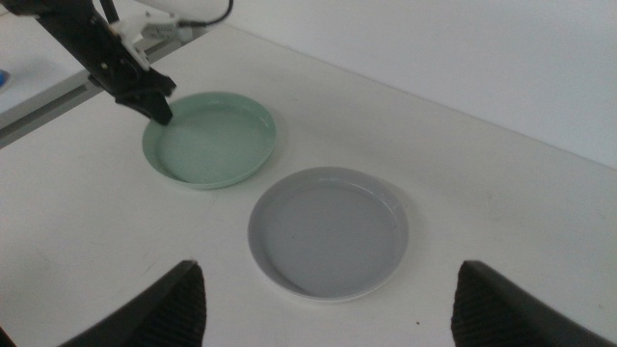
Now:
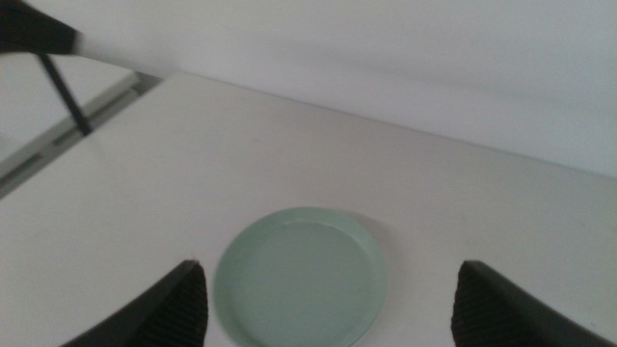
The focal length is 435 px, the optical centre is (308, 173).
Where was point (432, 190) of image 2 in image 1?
[462, 166]
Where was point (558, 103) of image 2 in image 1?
[597, 98]
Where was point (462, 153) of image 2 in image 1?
[495, 136]
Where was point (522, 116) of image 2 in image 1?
[559, 106]
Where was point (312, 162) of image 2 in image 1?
[349, 126]
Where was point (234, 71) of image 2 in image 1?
[279, 31]
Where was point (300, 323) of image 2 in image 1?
[326, 269]
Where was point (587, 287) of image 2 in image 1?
[599, 272]
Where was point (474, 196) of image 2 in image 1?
[502, 177]
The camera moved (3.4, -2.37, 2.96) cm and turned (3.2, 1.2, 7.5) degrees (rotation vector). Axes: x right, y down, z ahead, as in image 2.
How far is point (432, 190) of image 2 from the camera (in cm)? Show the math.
Match in image 1: (462, 166)
Lens distortion: small
Without the rotation = (462, 166) rotated by (-3.2, -1.2, -7.5) degrees = (451, 171)
Disparity in x = 451 - 432 = 19 px
Pixels from centre = 451 - 308 = 143 px
Depth = (focal length * move right - pixels from centre * move ahead) / disparity = (435 * 3.4 - 143 * 2.96) / 19 = (1479 - 423.28) / 19 = 1055.72 / 19 = 55.6 cm
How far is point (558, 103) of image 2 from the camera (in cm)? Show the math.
Match in image 1: (597, 98)
Lens distortion: small
Without the rotation = (597, 98) rotated by (-3.2, -1.2, -7.5) degrees = (571, 88)
Disparity in y = 88 - 103 = -15 px
Pixels from centre = 88 - 173 = -85 px
Depth = (focal length * move down - pixels from centre * move ahead) / disparity = (435 * (-2.37) - (-85) * 2.96) / (-15) = (-1030.95 - (-251.6)) / (-15) = -779.35 / (-15) = 52.0 cm
